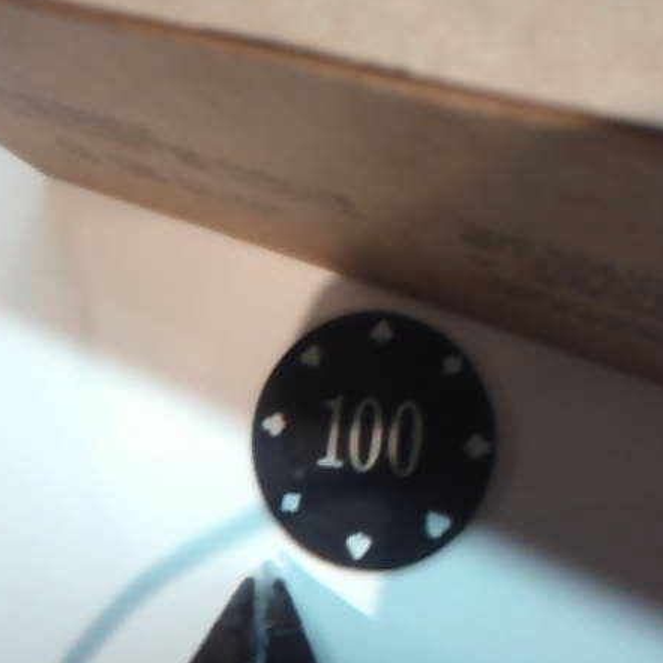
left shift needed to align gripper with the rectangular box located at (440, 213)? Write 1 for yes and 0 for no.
0

